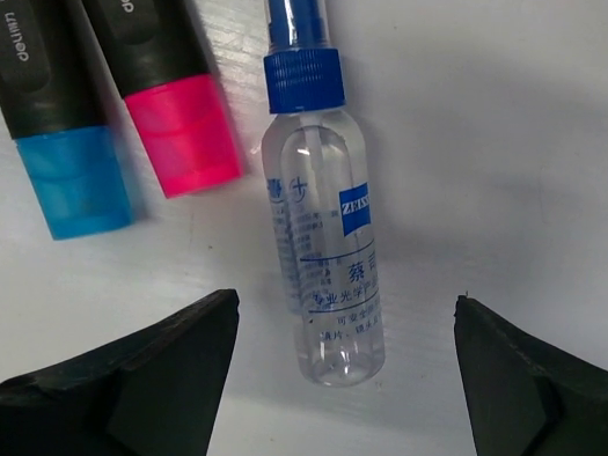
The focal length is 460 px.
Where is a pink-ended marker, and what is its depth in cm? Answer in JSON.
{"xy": [176, 122], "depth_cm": 13.4}
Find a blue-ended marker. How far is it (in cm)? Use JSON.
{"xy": [66, 174], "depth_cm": 13.6}
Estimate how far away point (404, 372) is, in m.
0.19
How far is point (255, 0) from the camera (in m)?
0.14
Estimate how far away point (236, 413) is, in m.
0.19
